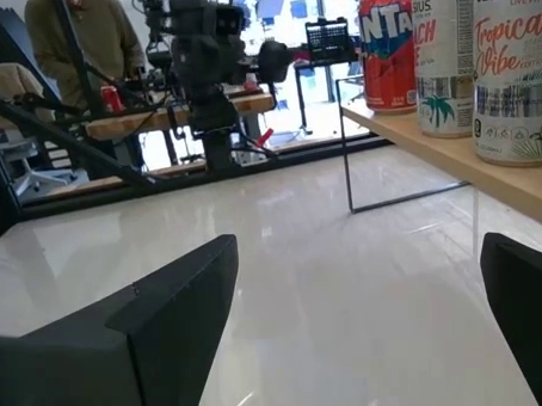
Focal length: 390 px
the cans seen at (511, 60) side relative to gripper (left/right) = Right
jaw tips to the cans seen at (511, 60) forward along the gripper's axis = 5in
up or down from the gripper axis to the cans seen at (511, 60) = Up
